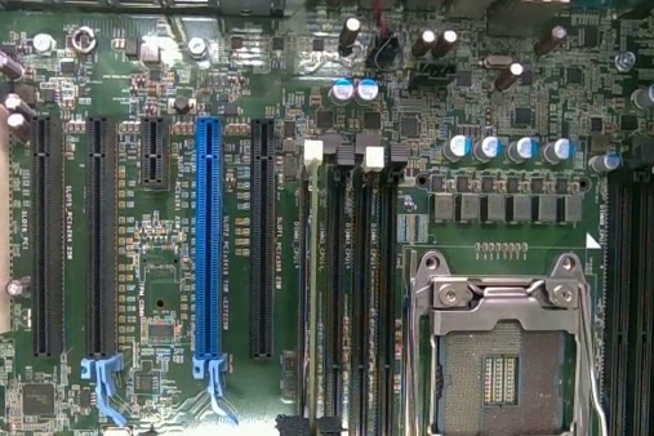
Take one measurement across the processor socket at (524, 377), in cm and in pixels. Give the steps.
Physical size ≈ 7.9 cm
Endpoints: (405, 375), (596, 379)
Apparent size = sqrt((596 - 405)^2 + (379 - 375)^2) = 191 px
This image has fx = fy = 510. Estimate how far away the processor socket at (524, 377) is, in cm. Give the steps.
Distance from the camera = focal length * physical size / apparent size = 510 * 7.9 / 191 = 21.1 cm
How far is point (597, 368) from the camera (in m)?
0.21
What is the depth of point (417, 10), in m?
0.20
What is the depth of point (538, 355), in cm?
20.4
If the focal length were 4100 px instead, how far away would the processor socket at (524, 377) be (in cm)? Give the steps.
Distance from the camera = focal length * physical size / apparent size = 4100 * 7.9 / 191 = 169.6 cm
